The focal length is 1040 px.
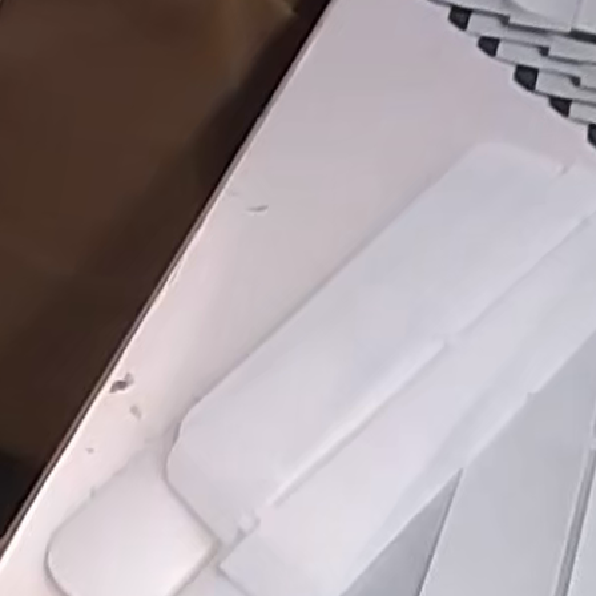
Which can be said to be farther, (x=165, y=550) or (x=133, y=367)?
(x=133, y=367)

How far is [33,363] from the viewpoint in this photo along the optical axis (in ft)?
3.321

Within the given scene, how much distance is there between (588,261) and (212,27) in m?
0.388

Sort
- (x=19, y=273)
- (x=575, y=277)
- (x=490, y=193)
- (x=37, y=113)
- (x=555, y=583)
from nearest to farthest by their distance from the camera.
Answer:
(x=555, y=583) → (x=575, y=277) → (x=490, y=193) → (x=37, y=113) → (x=19, y=273)

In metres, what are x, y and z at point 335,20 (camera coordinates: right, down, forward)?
(0.019, -0.136, 0.505)

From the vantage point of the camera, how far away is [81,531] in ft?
0.983

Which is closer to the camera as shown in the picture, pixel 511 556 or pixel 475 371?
pixel 511 556

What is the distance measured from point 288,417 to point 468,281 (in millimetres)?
91

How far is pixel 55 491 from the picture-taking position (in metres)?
0.307

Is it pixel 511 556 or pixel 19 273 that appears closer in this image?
pixel 511 556

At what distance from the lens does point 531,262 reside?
386mm

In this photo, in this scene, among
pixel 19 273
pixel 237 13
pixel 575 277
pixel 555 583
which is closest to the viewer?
pixel 555 583

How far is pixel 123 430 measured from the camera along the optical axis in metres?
0.328

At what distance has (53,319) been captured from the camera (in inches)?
38.49

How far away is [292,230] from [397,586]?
153 millimetres

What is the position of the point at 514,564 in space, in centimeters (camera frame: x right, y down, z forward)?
(6.2, 7.6, 30.0)

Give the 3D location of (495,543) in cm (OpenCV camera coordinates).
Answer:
(5.8, 7.2, 30.5)

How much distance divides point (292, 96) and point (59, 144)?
17.56 inches

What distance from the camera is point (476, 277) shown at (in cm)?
37.8

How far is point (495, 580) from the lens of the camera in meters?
0.296

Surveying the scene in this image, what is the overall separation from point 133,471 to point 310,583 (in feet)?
0.207

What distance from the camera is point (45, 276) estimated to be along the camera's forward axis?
3.136ft

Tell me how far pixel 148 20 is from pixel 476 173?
0.368 m
